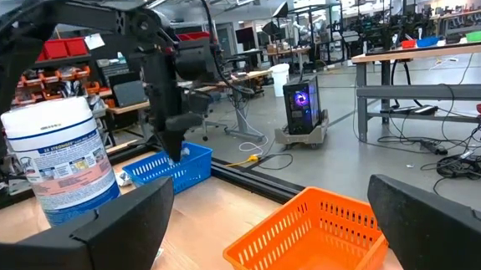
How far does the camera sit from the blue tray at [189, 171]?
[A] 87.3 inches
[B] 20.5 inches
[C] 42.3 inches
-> B
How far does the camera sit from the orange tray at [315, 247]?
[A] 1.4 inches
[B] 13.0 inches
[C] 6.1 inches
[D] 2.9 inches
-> B
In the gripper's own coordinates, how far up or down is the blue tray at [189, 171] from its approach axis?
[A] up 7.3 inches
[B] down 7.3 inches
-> B
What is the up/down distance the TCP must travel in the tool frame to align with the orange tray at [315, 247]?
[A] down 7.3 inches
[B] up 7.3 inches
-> A
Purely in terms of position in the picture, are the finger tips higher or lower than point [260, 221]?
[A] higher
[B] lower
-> A
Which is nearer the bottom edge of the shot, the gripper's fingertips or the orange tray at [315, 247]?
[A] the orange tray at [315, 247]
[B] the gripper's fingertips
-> A
